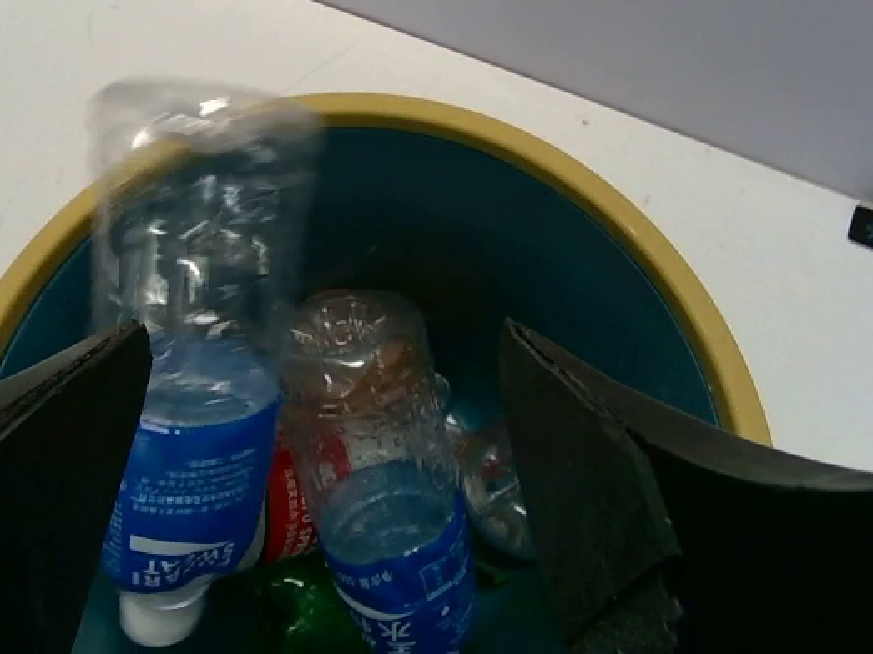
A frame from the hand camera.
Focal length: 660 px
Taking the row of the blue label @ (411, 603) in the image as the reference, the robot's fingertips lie above it.
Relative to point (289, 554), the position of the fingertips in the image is higher.
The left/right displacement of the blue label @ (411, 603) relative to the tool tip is 0.031 m to the right.
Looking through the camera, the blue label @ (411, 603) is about 0.260 m away.
